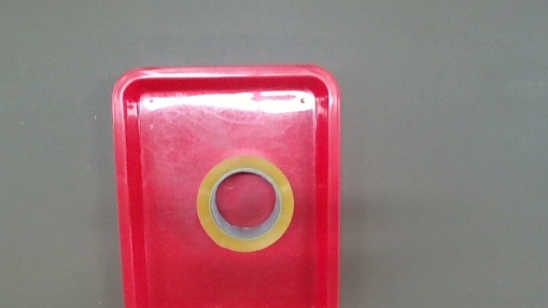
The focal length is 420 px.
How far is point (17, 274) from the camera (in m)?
0.537
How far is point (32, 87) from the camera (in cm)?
50.7
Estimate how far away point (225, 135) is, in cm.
51.6
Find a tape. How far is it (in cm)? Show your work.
Pixel: (234, 237)
Edges: (197, 203), (293, 203)
Apparent size = 293 − 197 = 96 px
True size ≈ 10.9 cm
Distance from the camera = focal length × true size ÷ apparent size = 420 × 10.9 ÷ 96 = 47.7 cm
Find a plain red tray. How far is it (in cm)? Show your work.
Pixel: (183, 121)
Edges: (119, 205), (338, 200)
Apparent size = √((338 − 119)² + (205 − 200)²) = 219 px
True size ≈ 26.3 cm
Distance from the camera = focal length × true size ÷ apparent size = 420 × 26.3 ÷ 219 = 50.4 cm
